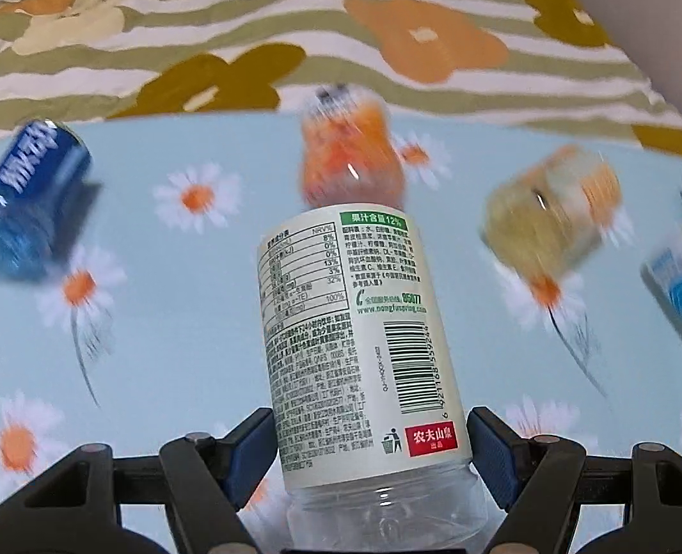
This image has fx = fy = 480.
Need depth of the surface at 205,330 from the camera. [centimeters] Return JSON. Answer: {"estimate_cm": 25.2}
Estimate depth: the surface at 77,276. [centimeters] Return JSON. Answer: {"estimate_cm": 26.6}
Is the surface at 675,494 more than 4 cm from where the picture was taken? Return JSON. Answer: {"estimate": true}
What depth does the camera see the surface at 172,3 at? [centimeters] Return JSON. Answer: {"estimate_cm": 80.9}
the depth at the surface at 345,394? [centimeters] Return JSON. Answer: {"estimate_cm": 12.2}
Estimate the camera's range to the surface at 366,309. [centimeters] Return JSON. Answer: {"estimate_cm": 13.0}
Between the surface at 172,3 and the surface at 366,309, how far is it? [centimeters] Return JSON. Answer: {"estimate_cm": 95.0}
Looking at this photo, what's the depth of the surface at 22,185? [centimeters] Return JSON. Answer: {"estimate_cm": 23.1}
